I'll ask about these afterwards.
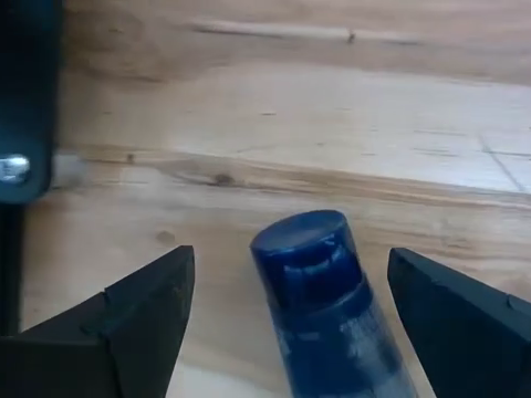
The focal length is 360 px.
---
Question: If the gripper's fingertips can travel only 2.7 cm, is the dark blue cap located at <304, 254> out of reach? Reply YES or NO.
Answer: NO

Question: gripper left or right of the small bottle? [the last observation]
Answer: left

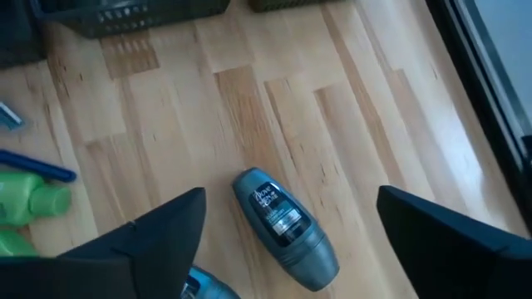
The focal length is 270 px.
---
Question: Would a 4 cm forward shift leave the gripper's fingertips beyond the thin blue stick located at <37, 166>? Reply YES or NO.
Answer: NO

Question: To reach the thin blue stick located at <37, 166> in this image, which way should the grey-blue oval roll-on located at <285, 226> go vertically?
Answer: up

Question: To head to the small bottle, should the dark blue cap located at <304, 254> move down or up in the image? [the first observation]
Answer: down

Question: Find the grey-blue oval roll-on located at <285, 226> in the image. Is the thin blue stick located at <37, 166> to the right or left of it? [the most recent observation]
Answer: left

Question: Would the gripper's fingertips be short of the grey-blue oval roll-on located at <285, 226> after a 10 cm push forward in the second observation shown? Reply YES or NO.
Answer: NO

